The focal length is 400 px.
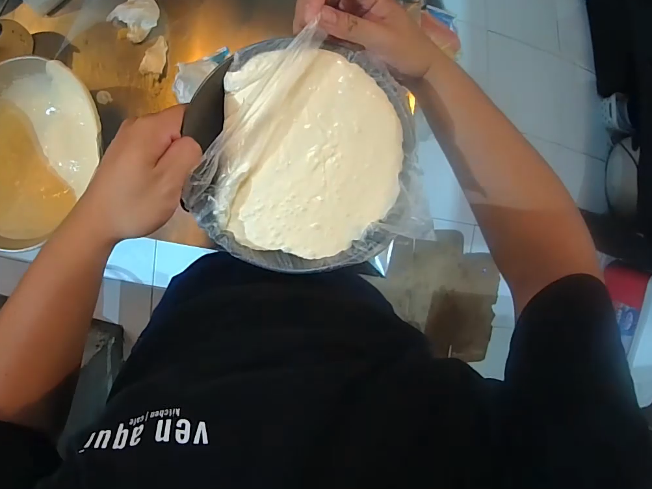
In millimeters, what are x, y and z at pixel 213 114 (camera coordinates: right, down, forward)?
(-96, -115, 330)

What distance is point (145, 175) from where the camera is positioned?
0.278 meters

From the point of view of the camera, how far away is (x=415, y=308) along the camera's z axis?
1512 mm

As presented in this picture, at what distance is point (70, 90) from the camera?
1.737 ft

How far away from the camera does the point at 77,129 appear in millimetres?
569

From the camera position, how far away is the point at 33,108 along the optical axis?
530 mm

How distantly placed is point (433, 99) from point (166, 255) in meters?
1.230

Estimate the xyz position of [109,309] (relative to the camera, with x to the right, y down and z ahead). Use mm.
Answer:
(-832, 261, 1384)

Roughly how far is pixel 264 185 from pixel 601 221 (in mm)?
1804

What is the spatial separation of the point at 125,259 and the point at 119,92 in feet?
2.973

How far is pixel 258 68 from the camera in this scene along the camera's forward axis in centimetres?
31.5

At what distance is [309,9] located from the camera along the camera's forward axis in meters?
0.279

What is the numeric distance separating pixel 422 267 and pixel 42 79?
1326mm

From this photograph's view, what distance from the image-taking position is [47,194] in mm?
579

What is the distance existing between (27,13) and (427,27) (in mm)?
933

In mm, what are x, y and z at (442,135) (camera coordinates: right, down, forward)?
(119, -105, 376)

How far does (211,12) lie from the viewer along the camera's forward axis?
0.627m
